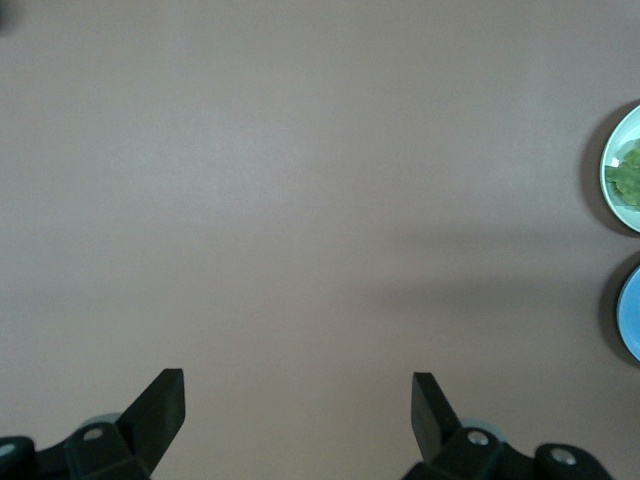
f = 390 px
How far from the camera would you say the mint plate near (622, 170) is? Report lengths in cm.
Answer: 53.8
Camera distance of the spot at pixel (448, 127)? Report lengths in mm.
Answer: 551
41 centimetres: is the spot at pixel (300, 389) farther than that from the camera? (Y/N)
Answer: Y
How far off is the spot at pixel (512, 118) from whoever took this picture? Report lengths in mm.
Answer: 546
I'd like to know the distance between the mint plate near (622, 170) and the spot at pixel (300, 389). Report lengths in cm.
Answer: 56.5
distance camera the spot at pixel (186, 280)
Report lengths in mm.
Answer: 591
